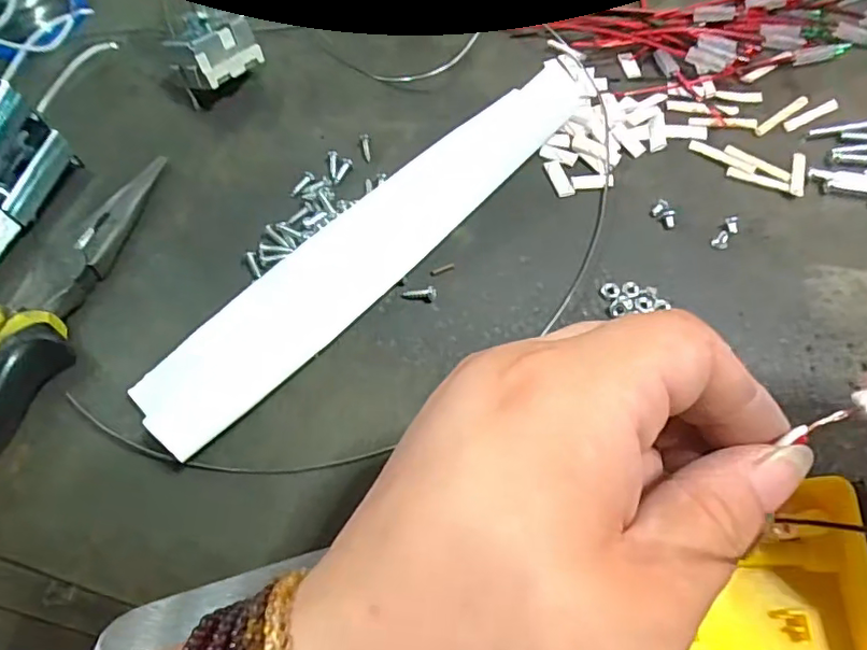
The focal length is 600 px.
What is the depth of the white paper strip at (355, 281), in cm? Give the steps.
Opposite edges: (150, 431), (582, 70)
Physical size ≈ 24.1 cm
Apparent size = √((582 - 150)² + (431 - 70)²) = 563 px
Depth = focal length · physical size / apparent size = 600 · 24.1 / 563 = 25.7 cm
